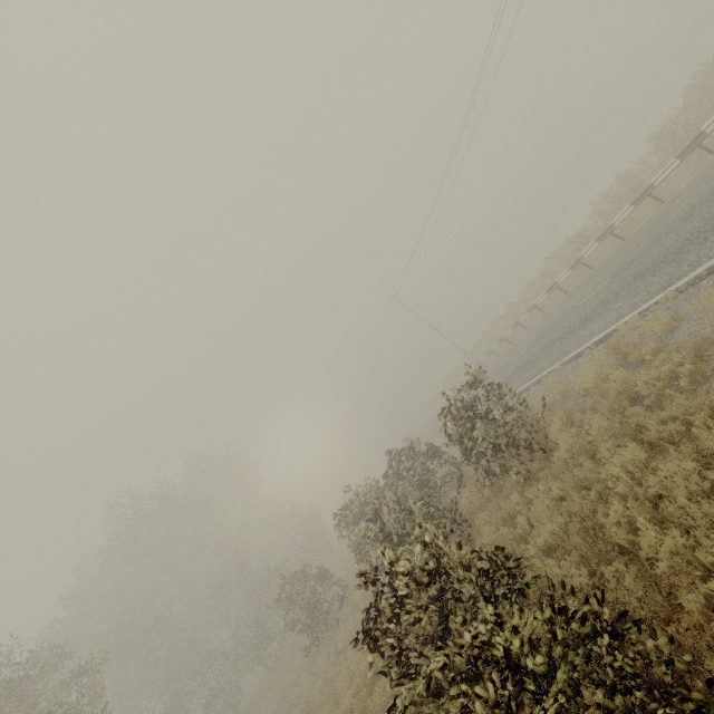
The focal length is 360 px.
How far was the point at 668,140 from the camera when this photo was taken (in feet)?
52.9

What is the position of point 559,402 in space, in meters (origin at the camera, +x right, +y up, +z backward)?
(6.11, -1.36, -10.78)

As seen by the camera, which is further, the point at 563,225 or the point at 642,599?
the point at 563,225

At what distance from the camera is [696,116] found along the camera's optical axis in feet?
51.9

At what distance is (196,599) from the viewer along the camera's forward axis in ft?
85.7

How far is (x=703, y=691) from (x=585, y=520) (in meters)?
3.37

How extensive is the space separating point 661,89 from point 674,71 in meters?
2.25

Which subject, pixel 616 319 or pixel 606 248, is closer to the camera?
pixel 616 319

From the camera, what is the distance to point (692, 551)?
13.5ft

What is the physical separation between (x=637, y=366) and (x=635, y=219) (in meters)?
12.5

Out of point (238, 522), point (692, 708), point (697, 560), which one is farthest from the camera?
point (238, 522)

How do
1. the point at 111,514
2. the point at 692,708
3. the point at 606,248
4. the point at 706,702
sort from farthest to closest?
the point at 111,514 > the point at 606,248 > the point at 706,702 > the point at 692,708

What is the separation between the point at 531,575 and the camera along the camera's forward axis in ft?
19.8

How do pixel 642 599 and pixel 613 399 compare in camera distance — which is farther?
pixel 613 399

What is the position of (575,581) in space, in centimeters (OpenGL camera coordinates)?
(307, -317, -503)

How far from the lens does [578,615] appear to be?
3264mm

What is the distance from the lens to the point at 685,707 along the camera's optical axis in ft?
7.96

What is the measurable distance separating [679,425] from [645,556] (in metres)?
2.33

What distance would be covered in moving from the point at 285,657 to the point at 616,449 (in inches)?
1094
